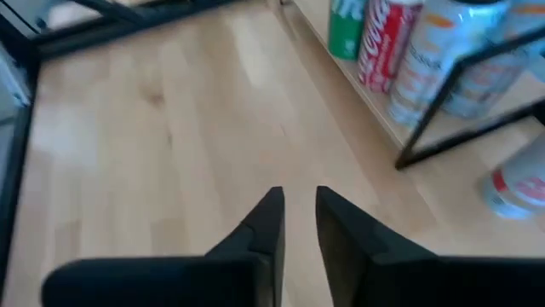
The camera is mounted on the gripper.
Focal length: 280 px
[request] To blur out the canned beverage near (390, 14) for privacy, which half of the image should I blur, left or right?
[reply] Right.
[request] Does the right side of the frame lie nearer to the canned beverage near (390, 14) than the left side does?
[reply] Yes.
